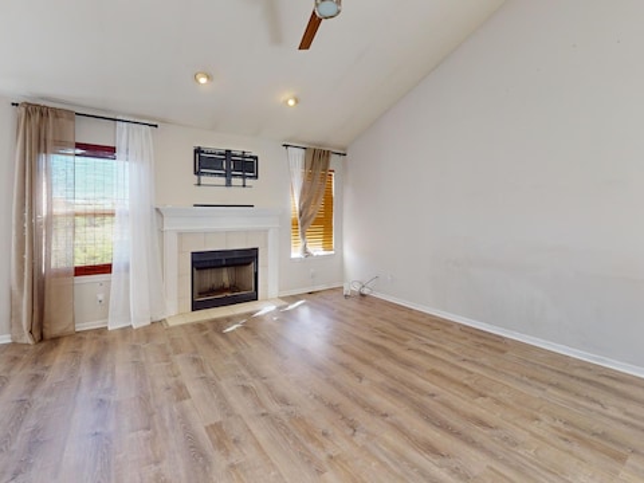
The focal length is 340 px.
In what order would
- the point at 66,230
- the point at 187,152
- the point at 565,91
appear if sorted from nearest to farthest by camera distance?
the point at 565,91
the point at 66,230
the point at 187,152

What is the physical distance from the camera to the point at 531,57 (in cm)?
336

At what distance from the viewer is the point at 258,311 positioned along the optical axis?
15.1 feet

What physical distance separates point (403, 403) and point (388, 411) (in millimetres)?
156

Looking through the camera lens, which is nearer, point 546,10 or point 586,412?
point 586,412

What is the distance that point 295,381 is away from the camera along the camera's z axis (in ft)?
8.87

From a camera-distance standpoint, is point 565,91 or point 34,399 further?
point 565,91

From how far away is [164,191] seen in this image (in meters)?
4.38

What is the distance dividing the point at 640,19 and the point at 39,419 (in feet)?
17.6

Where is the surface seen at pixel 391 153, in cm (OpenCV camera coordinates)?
(105, -132, 503)

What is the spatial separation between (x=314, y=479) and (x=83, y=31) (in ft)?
12.3

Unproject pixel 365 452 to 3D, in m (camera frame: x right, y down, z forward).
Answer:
(0.25, 1.18, 1.88)

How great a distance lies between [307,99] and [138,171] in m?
2.24

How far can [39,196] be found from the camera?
353 centimetres

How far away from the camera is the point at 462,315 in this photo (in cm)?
411

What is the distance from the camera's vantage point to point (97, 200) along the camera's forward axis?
3916 mm

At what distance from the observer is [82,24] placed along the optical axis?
2.85 m

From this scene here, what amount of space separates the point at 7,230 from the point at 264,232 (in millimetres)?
2844

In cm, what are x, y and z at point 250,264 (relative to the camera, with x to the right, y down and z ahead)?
(-107, 35, 513)

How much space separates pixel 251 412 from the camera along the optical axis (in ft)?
7.54

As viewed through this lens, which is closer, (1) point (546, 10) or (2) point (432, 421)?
(2) point (432, 421)

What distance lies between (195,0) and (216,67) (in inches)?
29.8

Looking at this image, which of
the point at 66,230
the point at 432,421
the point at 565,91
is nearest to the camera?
the point at 432,421
